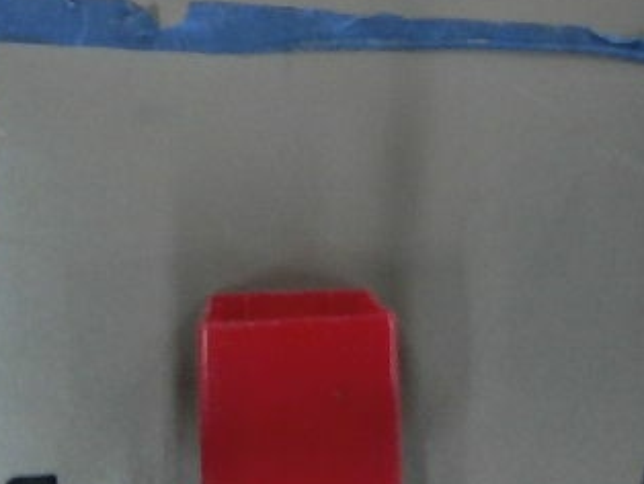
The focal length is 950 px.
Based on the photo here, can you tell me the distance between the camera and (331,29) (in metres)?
0.180

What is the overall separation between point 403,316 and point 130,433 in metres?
0.056

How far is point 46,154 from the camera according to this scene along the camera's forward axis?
177 mm

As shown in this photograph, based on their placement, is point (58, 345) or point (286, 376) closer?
point (286, 376)

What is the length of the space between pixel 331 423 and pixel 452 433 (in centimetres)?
4.3

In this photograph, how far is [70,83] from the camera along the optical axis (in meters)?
0.177

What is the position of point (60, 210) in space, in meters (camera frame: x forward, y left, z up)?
(0.178, 0.049, 0.006)

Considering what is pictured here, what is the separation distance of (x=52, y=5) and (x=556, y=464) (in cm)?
12.9

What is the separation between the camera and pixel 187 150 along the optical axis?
179 mm

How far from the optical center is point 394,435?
0.501 ft

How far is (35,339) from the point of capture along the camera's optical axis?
0.179 m

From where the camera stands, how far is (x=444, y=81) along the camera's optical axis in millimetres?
182

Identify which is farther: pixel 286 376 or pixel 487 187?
pixel 487 187

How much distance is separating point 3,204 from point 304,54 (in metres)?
0.064

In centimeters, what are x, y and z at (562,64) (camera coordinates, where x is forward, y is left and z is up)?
(18.4, -4.6, 3.4)

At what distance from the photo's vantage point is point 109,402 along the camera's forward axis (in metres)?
0.181

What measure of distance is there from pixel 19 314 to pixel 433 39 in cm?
9.4

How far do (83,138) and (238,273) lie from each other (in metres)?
0.039

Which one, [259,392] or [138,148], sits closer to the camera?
[259,392]

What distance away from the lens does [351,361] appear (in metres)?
0.151

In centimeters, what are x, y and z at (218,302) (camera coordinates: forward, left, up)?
(17.3, 1.9, -1.1)
